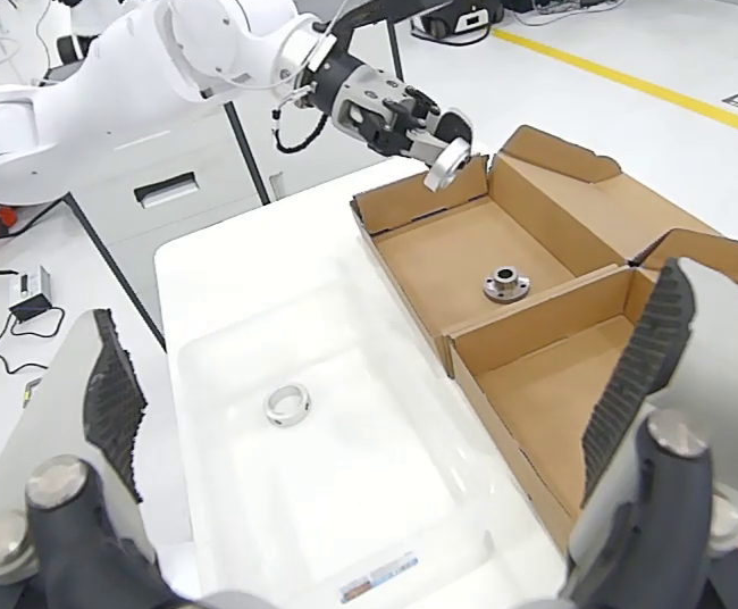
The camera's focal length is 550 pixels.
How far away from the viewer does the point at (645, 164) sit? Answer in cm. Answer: approx. 213.1 cm
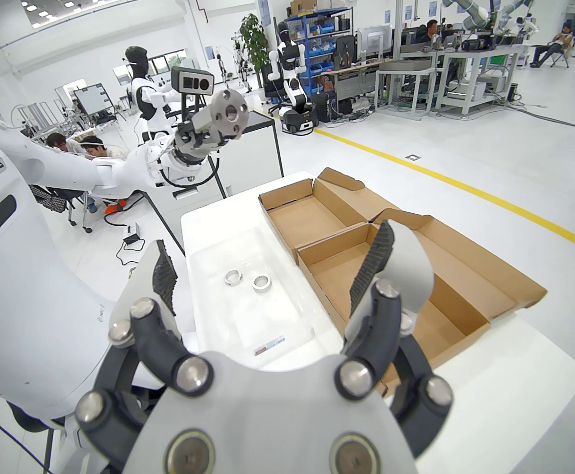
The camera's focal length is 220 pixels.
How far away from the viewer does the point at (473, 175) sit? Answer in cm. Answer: approx. 195.8 cm
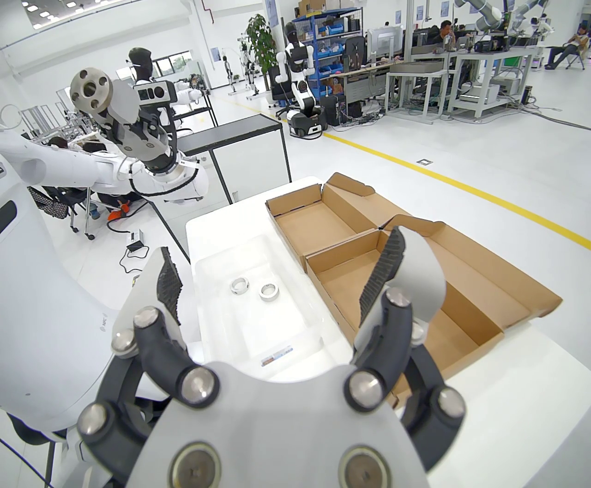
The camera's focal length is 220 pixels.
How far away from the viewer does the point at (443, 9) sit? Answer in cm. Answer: approx. 357.0 cm
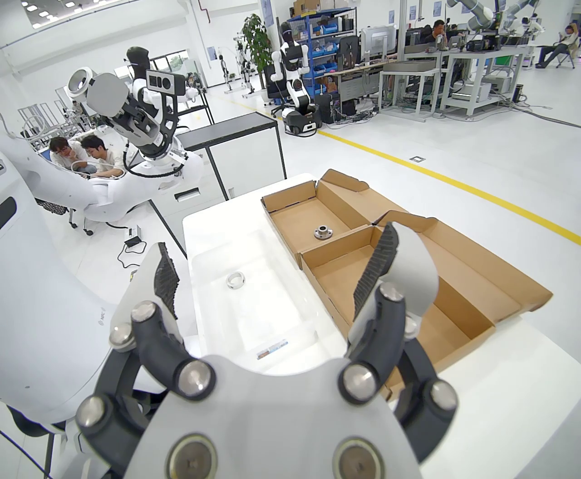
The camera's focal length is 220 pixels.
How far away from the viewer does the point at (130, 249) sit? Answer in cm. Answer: approx. 197.3 cm
